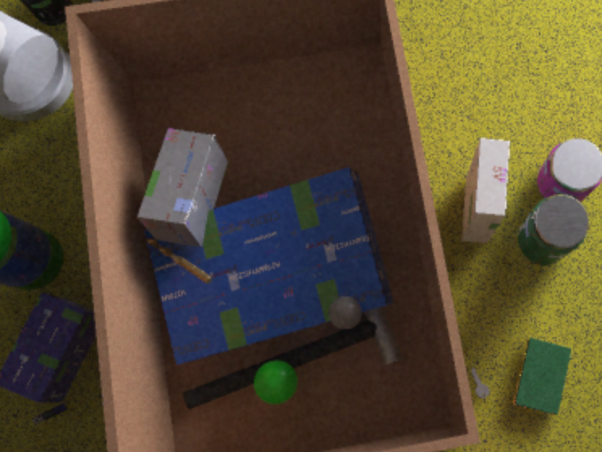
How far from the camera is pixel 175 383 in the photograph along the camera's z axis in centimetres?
111.1

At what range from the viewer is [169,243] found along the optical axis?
107.9 cm

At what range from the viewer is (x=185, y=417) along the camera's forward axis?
110.0cm

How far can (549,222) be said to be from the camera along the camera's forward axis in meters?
0.968

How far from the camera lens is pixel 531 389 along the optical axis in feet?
3.377

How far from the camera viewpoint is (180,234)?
1033 millimetres

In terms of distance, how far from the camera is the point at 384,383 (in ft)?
3.531

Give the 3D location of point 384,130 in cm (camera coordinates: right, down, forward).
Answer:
(12.7, -14.3, 115.3)

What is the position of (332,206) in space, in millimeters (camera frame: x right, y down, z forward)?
(44, -25, 1013)

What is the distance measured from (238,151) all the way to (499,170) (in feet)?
1.350

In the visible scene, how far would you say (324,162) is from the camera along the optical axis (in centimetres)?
115.3

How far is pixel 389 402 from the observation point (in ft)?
3.511

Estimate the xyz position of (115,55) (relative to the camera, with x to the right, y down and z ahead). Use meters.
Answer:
(-0.249, -0.235, 1.122)
